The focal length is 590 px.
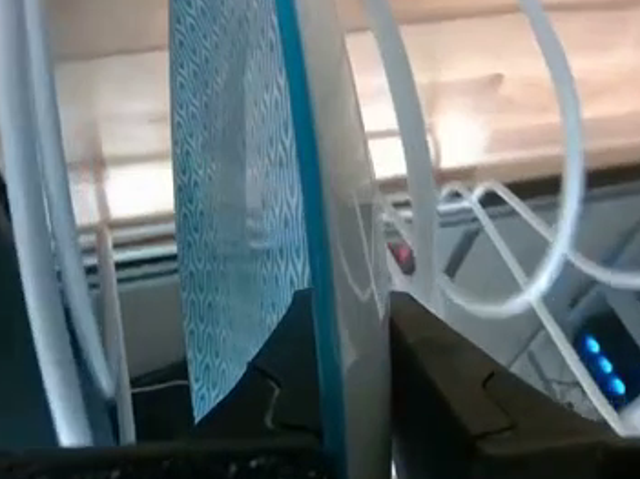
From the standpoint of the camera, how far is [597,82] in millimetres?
358

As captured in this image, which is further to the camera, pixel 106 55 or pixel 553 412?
pixel 106 55

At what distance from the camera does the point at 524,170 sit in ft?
1.341

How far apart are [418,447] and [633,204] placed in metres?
0.459

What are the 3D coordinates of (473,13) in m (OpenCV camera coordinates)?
(0.075, -0.111, 0.287)

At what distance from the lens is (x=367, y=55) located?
0.287 meters

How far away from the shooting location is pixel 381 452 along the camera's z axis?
7.7 cm

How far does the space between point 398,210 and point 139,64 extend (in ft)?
0.628

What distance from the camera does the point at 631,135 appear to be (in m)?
0.416

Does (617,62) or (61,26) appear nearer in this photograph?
(61,26)

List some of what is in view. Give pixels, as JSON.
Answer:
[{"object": "upright blue patterned dish", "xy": [237, 166]}]

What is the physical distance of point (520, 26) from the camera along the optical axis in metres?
0.303

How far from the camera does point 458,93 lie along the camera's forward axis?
329mm

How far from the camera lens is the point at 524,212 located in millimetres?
419

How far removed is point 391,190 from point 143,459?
34.7 cm

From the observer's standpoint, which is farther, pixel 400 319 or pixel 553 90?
pixel 553 90

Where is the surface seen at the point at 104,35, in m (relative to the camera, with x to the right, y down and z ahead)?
(-0.088, -0.083, 0.239)

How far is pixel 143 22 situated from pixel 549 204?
0.313 meters
